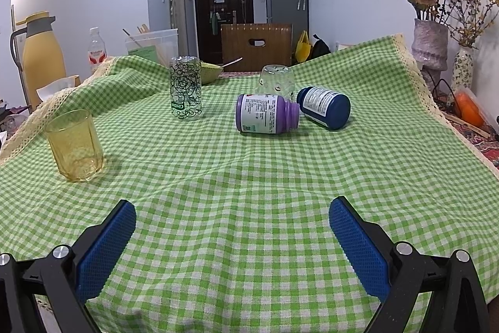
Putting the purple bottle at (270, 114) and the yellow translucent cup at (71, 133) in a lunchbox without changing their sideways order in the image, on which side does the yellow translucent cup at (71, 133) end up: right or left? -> left
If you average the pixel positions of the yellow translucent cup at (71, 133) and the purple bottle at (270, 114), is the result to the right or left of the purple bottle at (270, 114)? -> left
